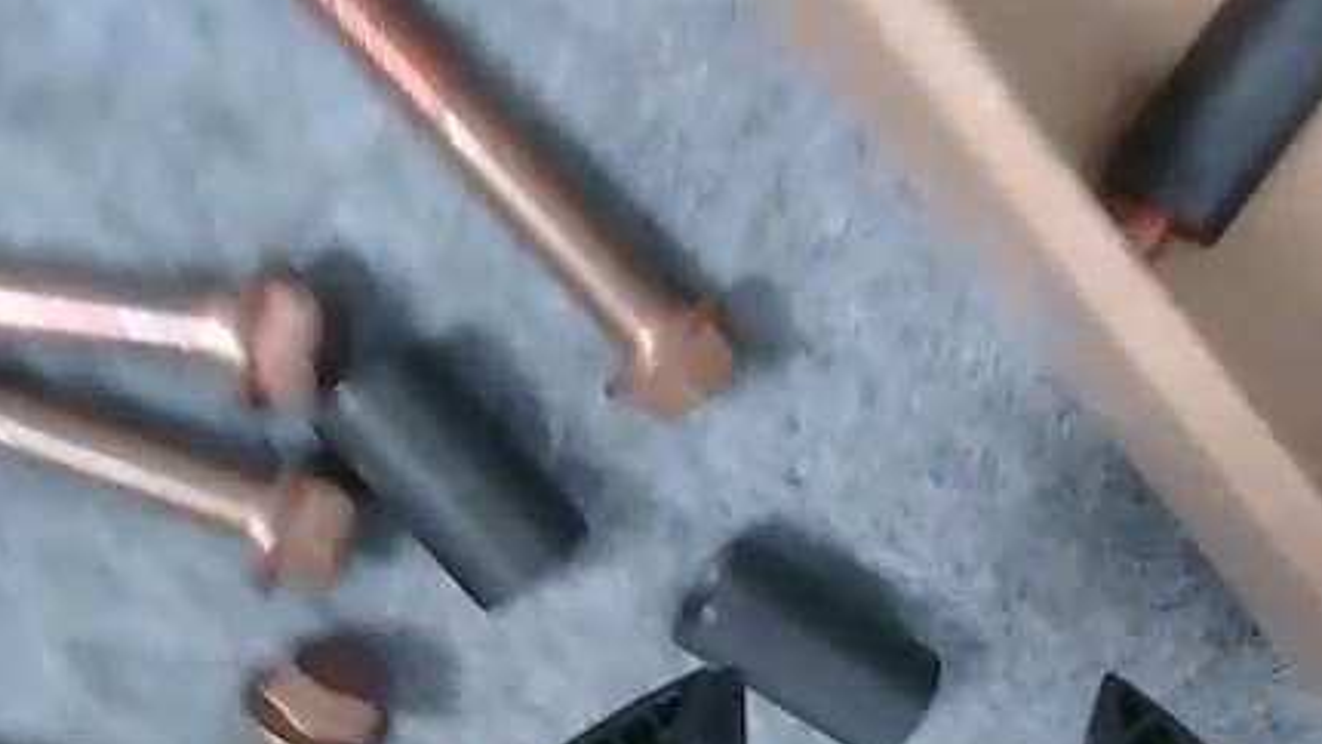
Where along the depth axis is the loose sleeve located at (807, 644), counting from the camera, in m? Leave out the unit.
0.187
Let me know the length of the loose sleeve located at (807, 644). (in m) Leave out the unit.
0.036
